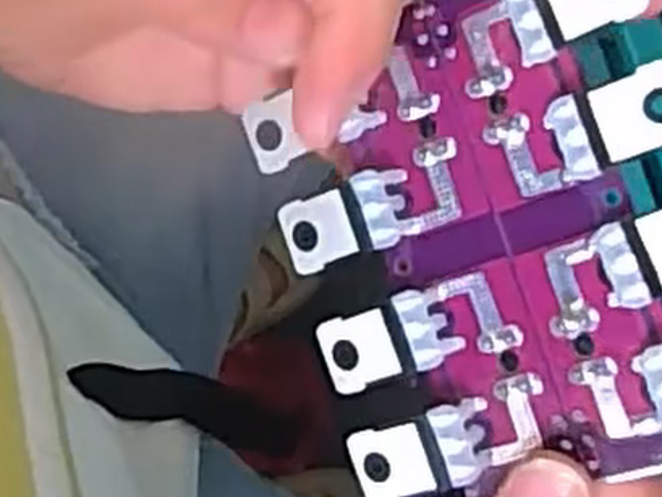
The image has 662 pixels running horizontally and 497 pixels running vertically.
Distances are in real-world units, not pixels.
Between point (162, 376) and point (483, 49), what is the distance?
0.28 meters

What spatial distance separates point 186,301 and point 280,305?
364 millimetres

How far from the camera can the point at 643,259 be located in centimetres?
21.1

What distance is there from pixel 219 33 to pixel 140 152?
37.9 cm

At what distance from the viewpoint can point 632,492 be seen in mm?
243

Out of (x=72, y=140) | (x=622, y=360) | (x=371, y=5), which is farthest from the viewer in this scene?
(x=72, y=140)

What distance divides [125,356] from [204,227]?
130 mm

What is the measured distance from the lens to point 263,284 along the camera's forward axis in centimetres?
91.9

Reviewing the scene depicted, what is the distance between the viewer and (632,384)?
0.22 metres

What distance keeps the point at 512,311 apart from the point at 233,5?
3.27 inches

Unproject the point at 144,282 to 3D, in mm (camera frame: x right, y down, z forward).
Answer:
(-95, 16, 589)

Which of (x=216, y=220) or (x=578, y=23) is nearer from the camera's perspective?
(x=578, y=23)

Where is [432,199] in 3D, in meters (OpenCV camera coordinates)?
(0.021, -0.010, 0.236)

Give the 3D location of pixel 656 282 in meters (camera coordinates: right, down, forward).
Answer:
(0.061, 0.006, 0.210)

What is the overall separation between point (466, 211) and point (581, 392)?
0.04 m

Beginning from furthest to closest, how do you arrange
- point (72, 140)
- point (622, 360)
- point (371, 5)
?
point (72, 140)
point (622, 360)
point (371, 5)

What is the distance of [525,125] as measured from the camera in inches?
8.87

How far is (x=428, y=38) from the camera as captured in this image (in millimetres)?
232

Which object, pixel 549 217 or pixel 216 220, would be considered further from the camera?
pixel 216 220

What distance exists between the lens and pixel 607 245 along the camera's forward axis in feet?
0.70

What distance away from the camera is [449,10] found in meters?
0.23

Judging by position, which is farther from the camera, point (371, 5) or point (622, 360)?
point (622, 360)

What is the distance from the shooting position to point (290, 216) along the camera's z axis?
24.5 centimetres
